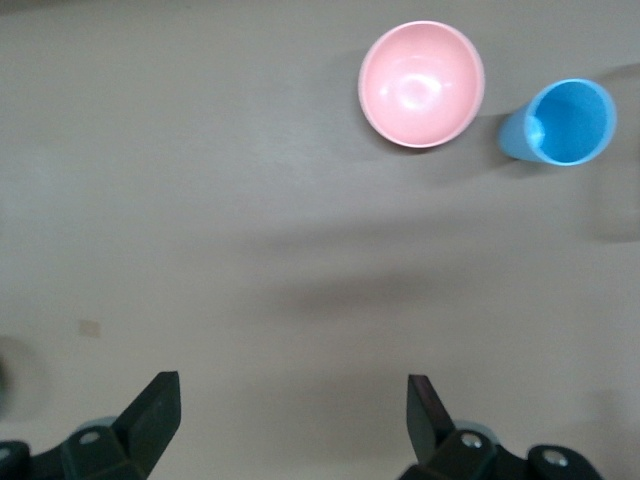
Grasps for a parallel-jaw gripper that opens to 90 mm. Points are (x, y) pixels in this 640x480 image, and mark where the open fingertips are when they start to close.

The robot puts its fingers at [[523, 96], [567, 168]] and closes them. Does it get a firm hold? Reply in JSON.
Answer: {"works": true}

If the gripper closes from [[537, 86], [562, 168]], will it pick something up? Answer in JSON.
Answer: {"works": true}

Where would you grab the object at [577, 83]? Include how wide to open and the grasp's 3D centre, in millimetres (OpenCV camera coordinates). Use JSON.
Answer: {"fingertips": [[542, 86], [556, 169]], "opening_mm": 90, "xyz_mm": [245, -122, 414]}

